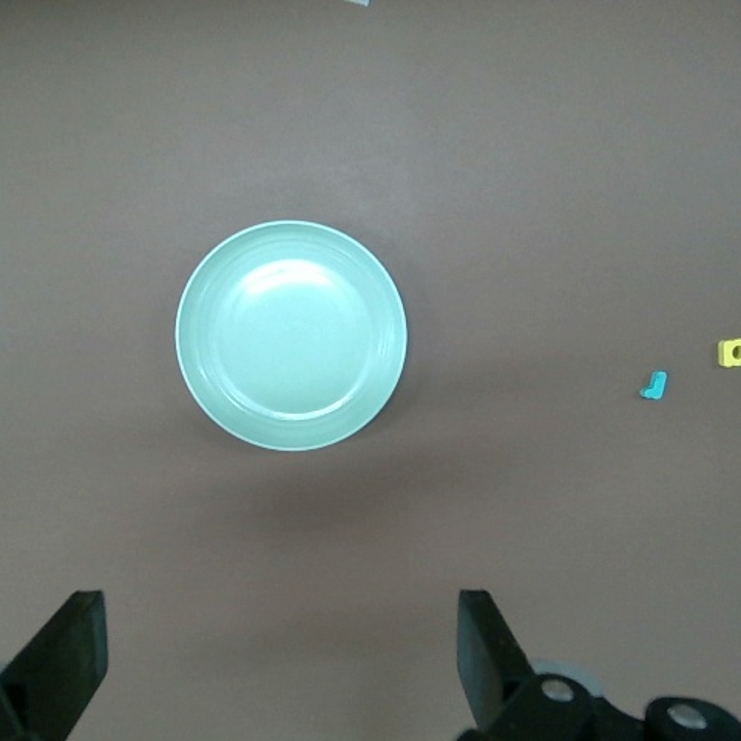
### Splitting the image down the middle and listing items per half, on which half's list, left or right, does the yellow letter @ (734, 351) appear?
right

### With the gripper at the image centre, which of its sides is more likely to bump the yellow letter, left or right?
right

